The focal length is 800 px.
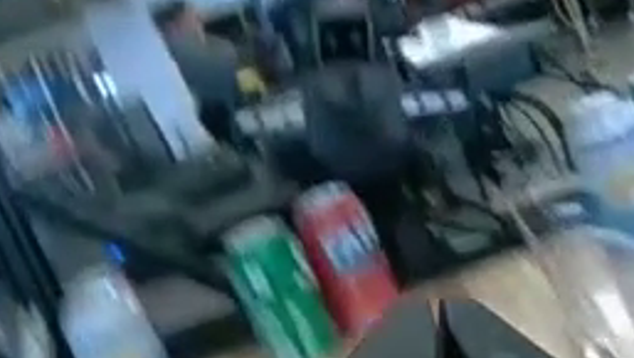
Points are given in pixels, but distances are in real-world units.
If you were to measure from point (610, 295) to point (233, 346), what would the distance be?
380mm

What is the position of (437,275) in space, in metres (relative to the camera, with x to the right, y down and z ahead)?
(0.118, 0.093, 0.769)

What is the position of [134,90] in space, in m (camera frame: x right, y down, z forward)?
(-0.992, -0.485, 4.447)

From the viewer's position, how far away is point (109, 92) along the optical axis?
4.430 m

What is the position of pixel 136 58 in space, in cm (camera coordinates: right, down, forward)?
(-97.3, -65.7, 442.3)

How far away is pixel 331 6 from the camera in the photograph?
65.2 centimetres

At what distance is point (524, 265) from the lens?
0.715 meters

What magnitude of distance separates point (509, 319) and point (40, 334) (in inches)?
17.66

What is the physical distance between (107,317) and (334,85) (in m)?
0.263

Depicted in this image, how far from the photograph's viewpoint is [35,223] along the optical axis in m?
0.780

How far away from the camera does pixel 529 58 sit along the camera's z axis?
1240 millimetres

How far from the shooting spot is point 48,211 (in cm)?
78.2

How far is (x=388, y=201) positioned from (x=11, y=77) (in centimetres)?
400.6

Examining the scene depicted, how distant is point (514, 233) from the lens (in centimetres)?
76.7

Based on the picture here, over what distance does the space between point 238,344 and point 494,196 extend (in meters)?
0.314

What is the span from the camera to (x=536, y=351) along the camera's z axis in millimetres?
84

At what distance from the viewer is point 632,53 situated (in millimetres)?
4908
